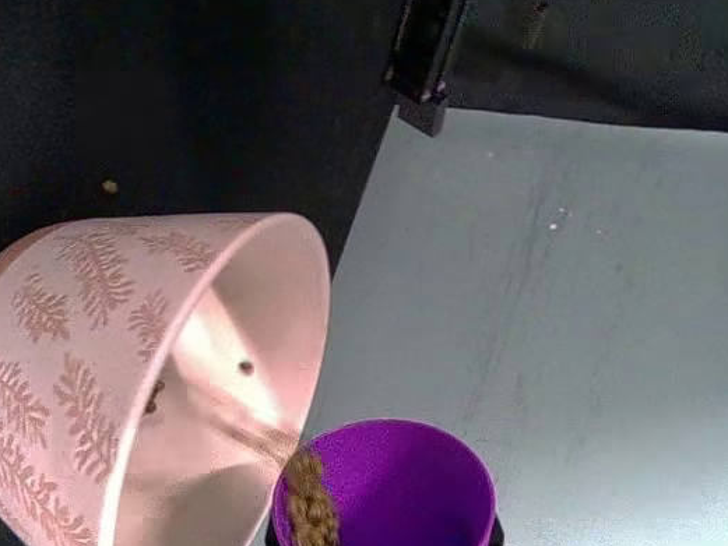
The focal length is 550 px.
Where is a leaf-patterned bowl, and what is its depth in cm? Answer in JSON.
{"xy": [66, 402], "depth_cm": 12.2}
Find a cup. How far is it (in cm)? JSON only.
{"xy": [407, 518], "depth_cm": 16.4}
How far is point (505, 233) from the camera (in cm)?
77.0
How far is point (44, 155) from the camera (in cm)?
16.9
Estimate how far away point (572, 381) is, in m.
0.708
